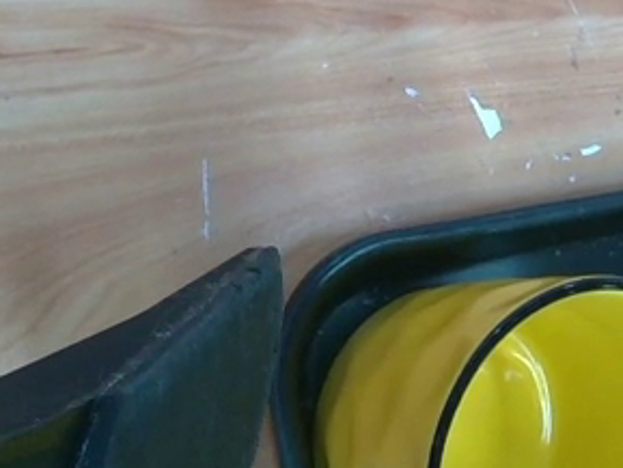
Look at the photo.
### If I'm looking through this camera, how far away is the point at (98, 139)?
Looking through the camera, the point at (98, 139) is about 0.231 m away.

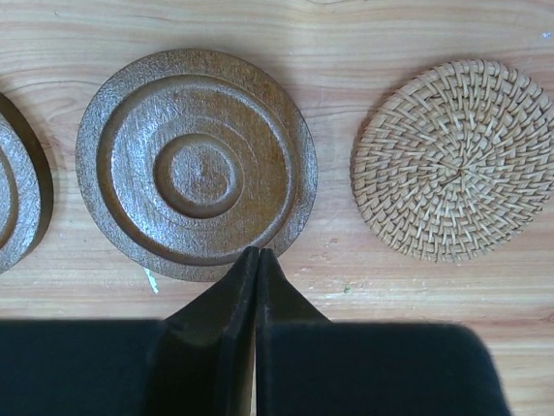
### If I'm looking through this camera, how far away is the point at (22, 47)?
Looking through the camera, the point at (22, 47) is about 0.160 m away.

